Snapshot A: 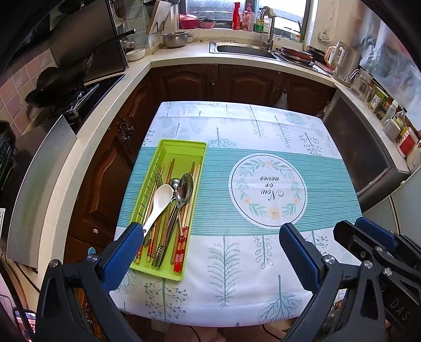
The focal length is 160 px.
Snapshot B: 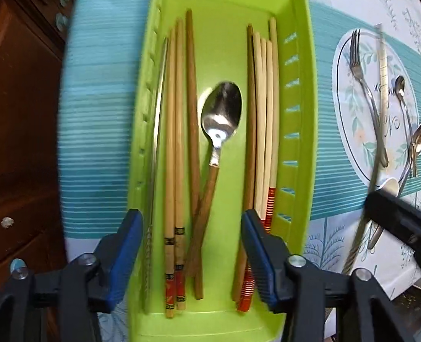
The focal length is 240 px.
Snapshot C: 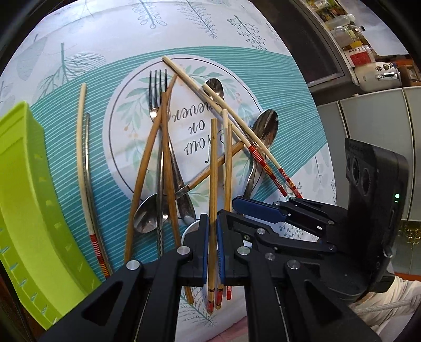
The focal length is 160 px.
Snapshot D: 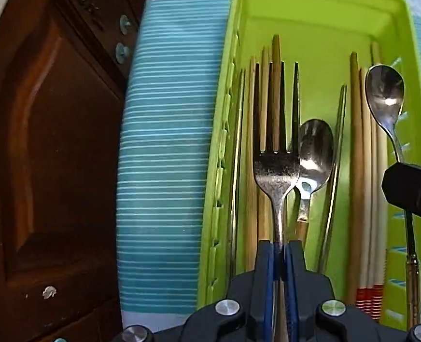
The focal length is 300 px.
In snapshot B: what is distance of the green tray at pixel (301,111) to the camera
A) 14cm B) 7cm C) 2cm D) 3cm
A)
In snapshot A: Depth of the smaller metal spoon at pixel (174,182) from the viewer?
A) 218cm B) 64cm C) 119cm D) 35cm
D)
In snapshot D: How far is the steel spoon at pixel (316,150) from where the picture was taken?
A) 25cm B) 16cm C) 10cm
B)
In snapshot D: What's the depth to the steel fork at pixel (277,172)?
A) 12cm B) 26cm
A)
